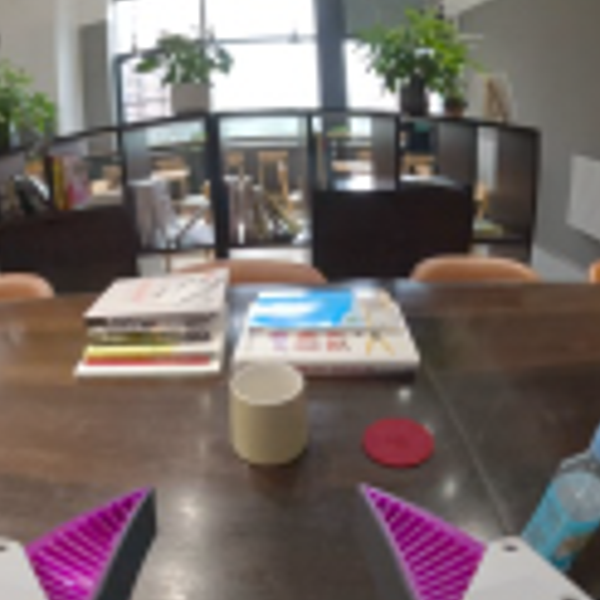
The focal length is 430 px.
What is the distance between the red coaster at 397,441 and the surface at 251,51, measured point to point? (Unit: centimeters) Roughly 606.2 centimeters.
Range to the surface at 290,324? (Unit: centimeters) Roughly 71.3 centimeters.
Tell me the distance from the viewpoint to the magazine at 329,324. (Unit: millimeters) Roughly 710 millimeters.
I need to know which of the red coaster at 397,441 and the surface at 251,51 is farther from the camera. The surface at 251,51.
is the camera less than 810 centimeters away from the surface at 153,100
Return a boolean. True
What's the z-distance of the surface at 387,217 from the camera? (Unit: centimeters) Roughly 175.6 centimeters.
